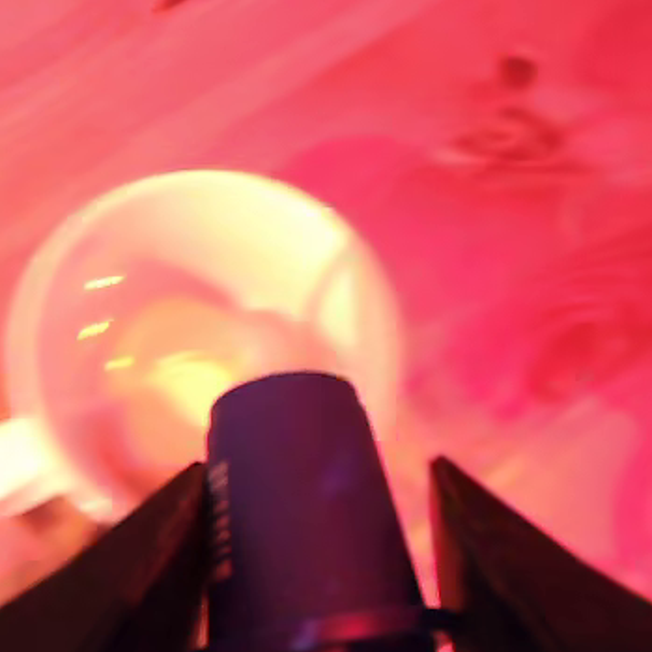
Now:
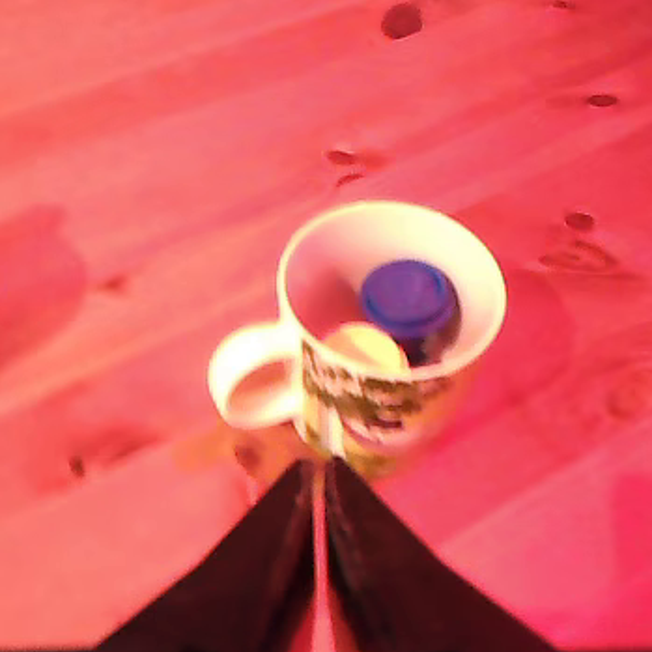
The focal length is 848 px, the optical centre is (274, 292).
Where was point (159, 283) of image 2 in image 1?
out of view
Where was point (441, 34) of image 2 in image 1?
out of view
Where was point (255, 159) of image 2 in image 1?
out of view
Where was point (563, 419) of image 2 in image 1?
[471, 411]
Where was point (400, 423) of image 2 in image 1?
hidden
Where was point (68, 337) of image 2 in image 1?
out of view
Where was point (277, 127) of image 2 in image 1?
out of view
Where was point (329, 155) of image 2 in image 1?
out of view
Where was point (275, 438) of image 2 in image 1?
hidden
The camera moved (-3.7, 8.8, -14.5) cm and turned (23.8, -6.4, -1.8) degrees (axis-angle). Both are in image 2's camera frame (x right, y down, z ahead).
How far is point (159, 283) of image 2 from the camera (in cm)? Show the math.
In image 1: out of view, so can't triangulate
Estimated depth ≈ 40.7 cm
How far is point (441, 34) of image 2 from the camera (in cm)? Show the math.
In image 1: out of view, so can't triangulate
Estimated depth ≈ 54.7 cm
